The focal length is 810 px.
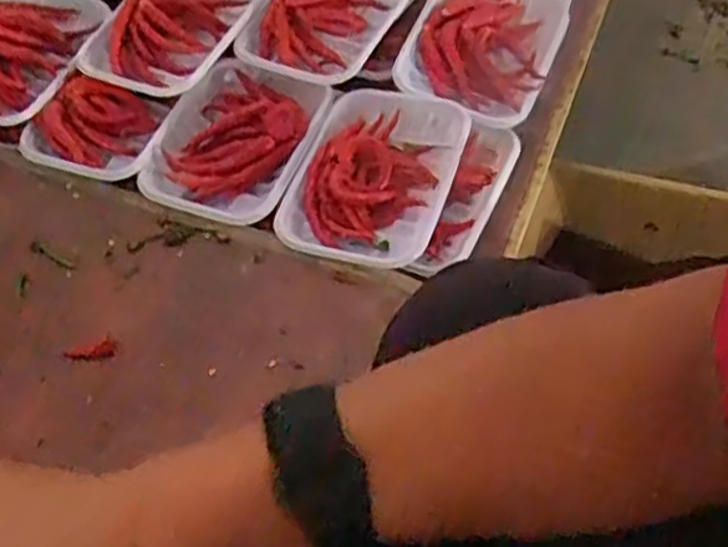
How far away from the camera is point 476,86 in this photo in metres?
0.56

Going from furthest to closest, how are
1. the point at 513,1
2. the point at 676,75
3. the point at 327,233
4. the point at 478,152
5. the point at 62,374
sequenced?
the point at 676,75, the point at 513,1, the point at 478,152, the point at 327,233, the point at 62,374

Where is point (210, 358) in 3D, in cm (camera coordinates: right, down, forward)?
(-8.5, 4.7, 44.7)

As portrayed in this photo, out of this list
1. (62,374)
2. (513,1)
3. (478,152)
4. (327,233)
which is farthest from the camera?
(513,1)

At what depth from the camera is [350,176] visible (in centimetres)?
49.9

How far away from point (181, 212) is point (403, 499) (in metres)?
0.28

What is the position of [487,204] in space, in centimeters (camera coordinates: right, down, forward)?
(7.9, -4.4, 52.8)

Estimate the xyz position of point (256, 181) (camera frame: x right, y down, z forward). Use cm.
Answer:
(-6.9, -5.9, 51.7)

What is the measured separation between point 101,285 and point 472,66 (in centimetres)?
28.8

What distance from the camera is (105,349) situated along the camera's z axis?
448mm

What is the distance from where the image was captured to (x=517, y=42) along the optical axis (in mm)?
571

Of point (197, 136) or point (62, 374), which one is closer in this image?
point (62, 374)

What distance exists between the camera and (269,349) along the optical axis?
1.482ft

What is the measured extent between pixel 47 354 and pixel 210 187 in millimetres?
143

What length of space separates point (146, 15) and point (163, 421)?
0.967ft

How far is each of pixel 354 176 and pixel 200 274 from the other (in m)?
0.11

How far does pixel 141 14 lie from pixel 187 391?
0.919 feet

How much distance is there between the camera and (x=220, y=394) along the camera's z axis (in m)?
0.43

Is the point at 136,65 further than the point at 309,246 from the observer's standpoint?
Yes

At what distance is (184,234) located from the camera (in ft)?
1.62

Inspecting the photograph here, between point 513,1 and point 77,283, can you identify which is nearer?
point 77,283

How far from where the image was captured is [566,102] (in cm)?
60.3

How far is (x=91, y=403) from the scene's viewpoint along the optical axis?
1.412ft
